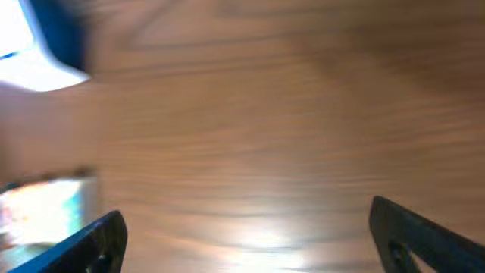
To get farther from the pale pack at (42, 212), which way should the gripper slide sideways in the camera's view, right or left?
right
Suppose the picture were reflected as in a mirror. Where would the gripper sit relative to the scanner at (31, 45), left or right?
left
